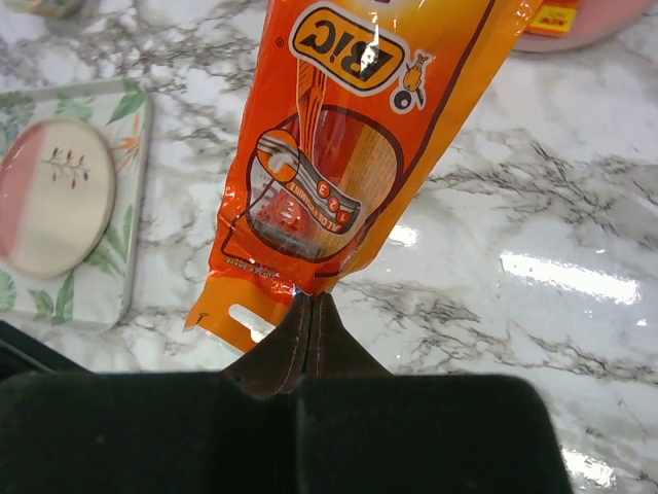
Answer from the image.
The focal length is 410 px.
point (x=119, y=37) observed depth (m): 0.517
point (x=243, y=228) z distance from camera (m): 0.140
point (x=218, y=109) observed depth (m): 0.450
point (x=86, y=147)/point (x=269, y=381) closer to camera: point (x=269, y=381)
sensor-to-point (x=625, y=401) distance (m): 0.295
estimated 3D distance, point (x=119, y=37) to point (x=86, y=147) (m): 0.152
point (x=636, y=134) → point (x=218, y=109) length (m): 0.396
